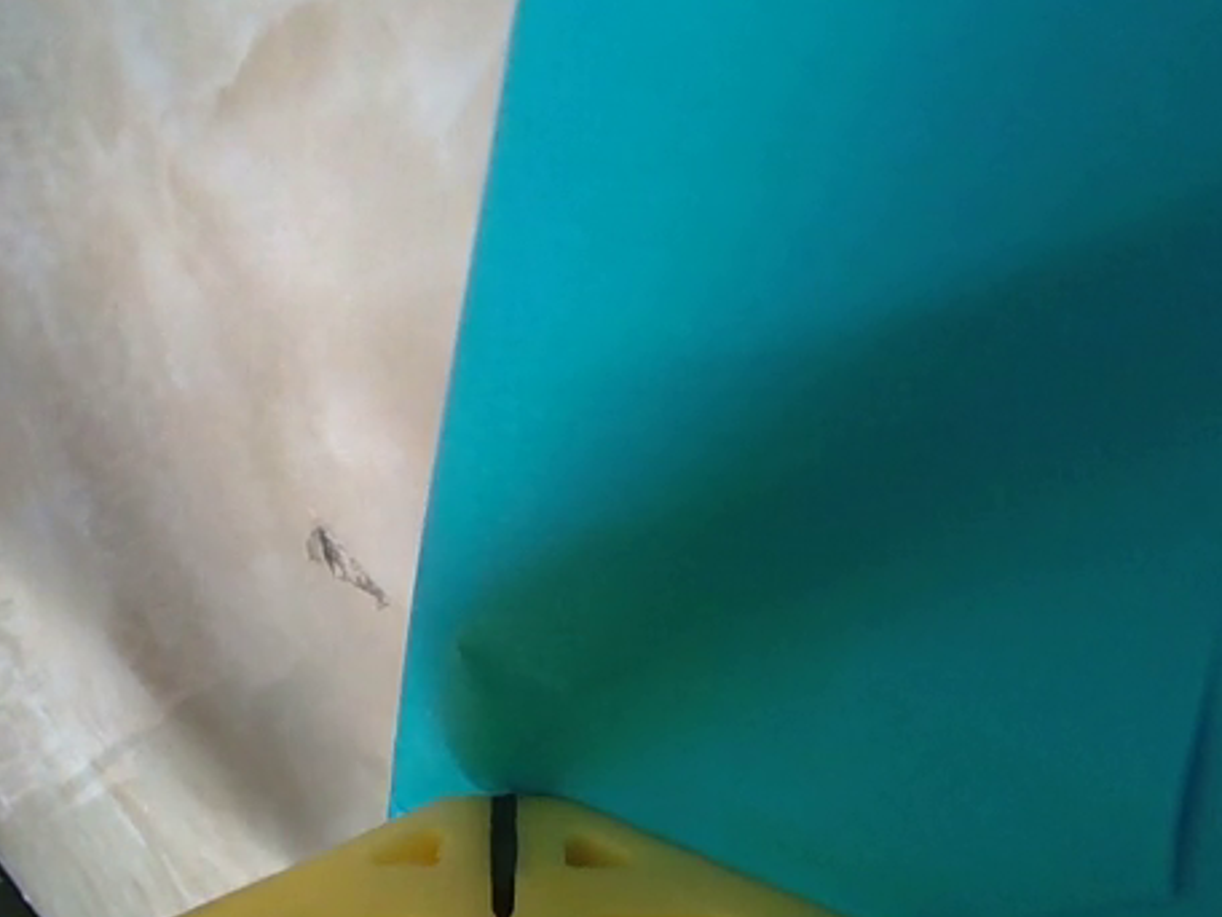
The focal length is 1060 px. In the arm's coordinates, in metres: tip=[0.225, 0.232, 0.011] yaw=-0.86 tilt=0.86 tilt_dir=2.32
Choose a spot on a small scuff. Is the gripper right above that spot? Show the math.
Small scuff: at (328, 551)
Spot straight below the gripper: (538, 833)
Error right in the picture ≈ -0.031 m
Error up in the picture ≈ 0.016 m
Picture right, in the arm's axes = (cos(yaw), sin(yaw)) = (cos(-0.86), sin(-0.86)) = (0.652, -0.758)
Picture up, in the arm's axes = (-sin(yaw), cos(yaw)) = (0.758, 0.652)
Move = error right * picture right + error up * picture up = -0.031 * (0.652, -0.758) + 0.016 * (0.758, 0.652) = (-0.008, 0.034) m
Goal = tip + move = (0.225, 0.232) + (-0.008, 0.034) = (0.217, 0.266) m
Distance to move = sqrt((-0.008)^2 + 0.034^2) = 0.035 m
Lined up (within 0.02 m)? 0.035 >= 0.02, so no
